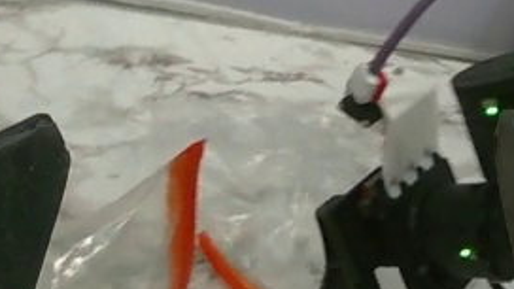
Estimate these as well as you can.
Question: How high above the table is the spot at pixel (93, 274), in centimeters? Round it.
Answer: 0 centimetres.

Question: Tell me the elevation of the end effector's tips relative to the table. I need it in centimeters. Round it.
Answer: 35 centimetres.

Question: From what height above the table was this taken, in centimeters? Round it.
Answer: 44 centimetres.

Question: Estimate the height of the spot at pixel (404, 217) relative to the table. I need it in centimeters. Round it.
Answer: 15 centimetres.

